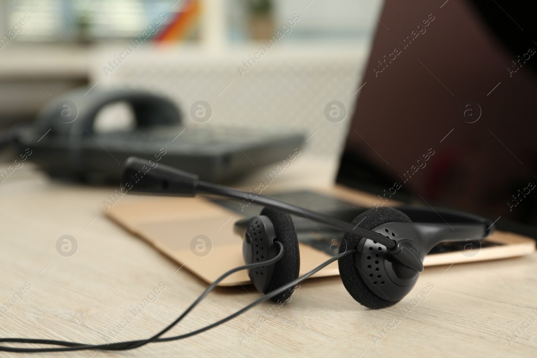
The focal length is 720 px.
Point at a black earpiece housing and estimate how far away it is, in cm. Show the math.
Location: (260, 250)
Opposite edges: (259, 215), (261, 291)
Apparent size = sqrt((261 - 259)**2 + (291 - 215)**2) = 76 px
True size ~ 4.4 cm
Depth = focal length * true size / apparent size = 720 * 4.4 / 76 = 41.7 cm
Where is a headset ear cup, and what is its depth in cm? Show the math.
Location: (349, 263)
Opposite edges: (356, 299), (375, 208)
Apparent size = sqrt((375 - 356)**2 + (299 - 208)**2) = 93 px
True size ~ 5.2 cm
Depth = focal length * true size / apparent size = 720 * 5.2 / 93 = 40.3 cm
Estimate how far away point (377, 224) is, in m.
0.402
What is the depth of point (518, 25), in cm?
53.9
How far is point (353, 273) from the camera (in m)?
0.400
